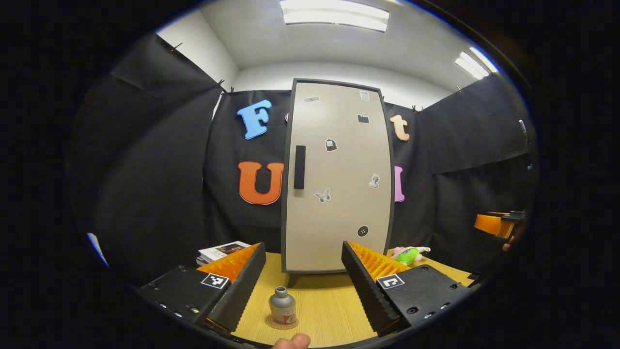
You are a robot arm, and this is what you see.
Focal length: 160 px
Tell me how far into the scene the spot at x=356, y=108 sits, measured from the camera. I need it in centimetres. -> Approx. 52.7 centimetres.
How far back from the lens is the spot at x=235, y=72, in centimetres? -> Approx. 143.5 centimetres.
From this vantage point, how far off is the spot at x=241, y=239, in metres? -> Approx. 0.845 metres.
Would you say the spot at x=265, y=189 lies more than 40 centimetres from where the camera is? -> Yes.
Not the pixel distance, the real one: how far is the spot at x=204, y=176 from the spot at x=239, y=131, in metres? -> Approx. 0.426 metres.
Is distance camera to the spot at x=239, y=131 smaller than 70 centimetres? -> No.
